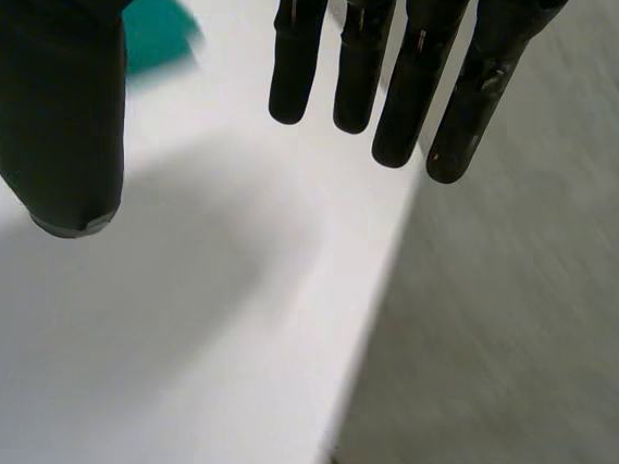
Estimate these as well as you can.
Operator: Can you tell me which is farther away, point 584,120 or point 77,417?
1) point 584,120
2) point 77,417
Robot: 1) point 584,120
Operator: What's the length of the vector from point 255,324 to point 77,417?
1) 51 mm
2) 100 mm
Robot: 2) 100 mm
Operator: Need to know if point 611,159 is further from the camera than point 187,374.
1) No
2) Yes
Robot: 2) Yes
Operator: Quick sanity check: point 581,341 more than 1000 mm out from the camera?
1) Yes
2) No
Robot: 2) No
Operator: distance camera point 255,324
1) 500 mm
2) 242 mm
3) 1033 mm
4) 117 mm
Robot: 2) 242 mm
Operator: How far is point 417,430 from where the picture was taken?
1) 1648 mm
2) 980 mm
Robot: 2) 980 mm
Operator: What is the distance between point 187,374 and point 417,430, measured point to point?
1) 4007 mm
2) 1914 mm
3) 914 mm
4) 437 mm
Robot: 3) 914 mm
